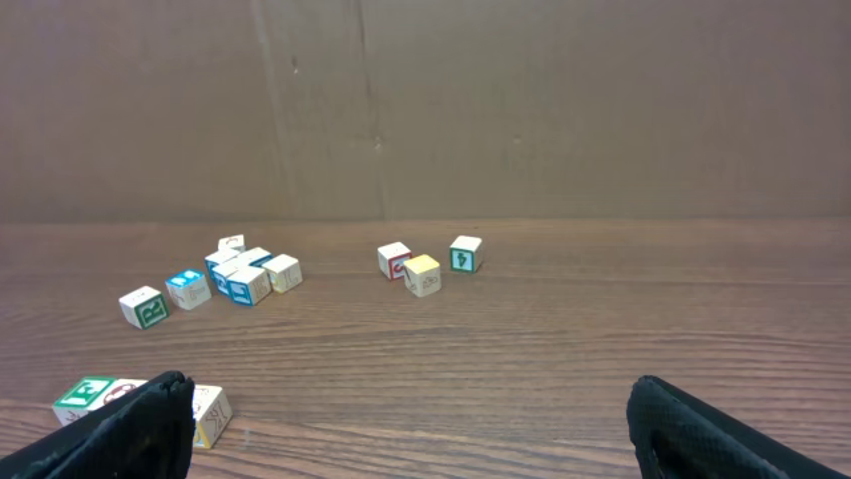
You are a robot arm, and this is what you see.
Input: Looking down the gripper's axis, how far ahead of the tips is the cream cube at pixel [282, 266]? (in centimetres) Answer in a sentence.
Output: Measured along the approach axis, the fingertips are short of the cream cube at pixel [282, 266] by 35.2 centimetres.
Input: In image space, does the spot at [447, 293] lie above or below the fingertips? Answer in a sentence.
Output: In the frame, the spot at [447, 293] is above the fingertips.
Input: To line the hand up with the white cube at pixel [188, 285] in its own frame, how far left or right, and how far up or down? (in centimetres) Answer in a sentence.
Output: To center the white cube at pixel [188, 285] on the tool axis, the gripper moves 25.4 centimetres left and 16.7 centimetres down.
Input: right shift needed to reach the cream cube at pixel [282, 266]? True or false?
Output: false
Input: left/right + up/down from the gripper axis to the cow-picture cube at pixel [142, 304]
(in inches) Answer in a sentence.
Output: Aligning the claw with the cow-picture cube at pixel [142, 304] in the gripper's own frame takes 11.3 inches left and 6.7 inches down.
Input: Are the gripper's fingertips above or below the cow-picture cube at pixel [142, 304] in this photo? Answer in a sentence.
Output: The gripper's fingertips appear below the cow-picture cube at pixel [142, 304] in the photo.
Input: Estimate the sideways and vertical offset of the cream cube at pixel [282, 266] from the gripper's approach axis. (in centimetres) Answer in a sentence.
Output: To line the gripper up with the cream cube at pixel [282, 266] in its own frame, it should move 15.8 centimetres left and 15.9 centimetres down.
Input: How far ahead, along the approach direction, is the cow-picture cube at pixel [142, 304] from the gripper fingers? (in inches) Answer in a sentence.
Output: The axial distance from the jaws to the cow-picture cube at pixel [142, 304] is 11.6 inches.
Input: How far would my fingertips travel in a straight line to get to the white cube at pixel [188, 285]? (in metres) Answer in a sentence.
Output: Distance from the claw tips to the white cube at pixel [188, 285] is estimated at 0.444 metres.
